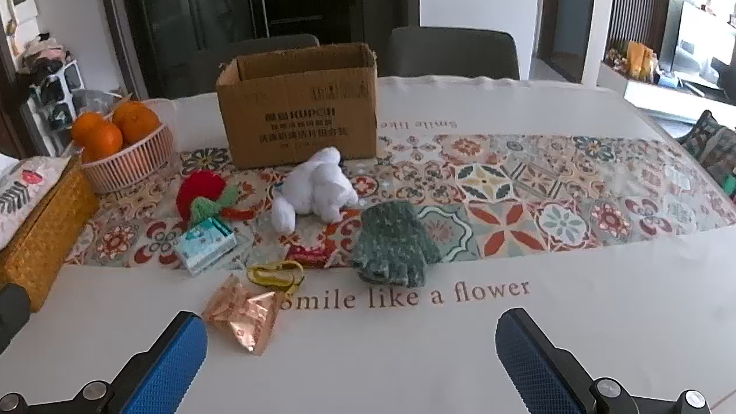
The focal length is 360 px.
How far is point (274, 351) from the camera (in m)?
0.33
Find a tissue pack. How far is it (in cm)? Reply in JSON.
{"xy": [206, 251], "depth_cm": 40.0}
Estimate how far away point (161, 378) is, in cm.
7.7
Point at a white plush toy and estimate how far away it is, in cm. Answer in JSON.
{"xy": [313, 191], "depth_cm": 44.5}
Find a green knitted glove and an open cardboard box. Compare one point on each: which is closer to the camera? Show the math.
Green knitted glove: pixel (392, 243), depth ≈ 38.8 cm
Open cardboard box: pixel (299, 106), depth ≈ 49.6 cm
Depths: 38.8 < 49.6
Closer to the camera: green knitted glove
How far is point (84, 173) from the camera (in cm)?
49.1
